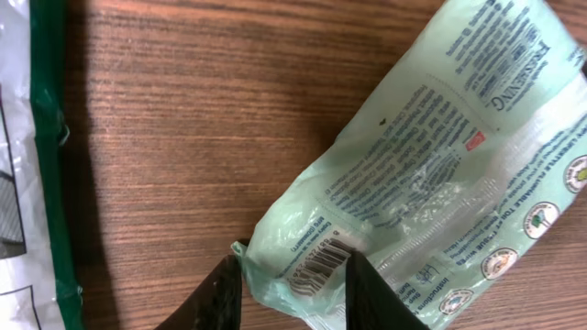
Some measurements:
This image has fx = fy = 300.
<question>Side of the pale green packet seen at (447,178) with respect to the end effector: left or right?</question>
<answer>Right</answer>
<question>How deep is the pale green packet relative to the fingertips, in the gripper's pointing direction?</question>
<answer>0.6 centimetres</answer>
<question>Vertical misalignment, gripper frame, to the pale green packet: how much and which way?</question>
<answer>Up 3.1 centimetres</answer>
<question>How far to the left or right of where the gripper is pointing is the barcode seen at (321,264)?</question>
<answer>Right 0.9 centimetres</answer>
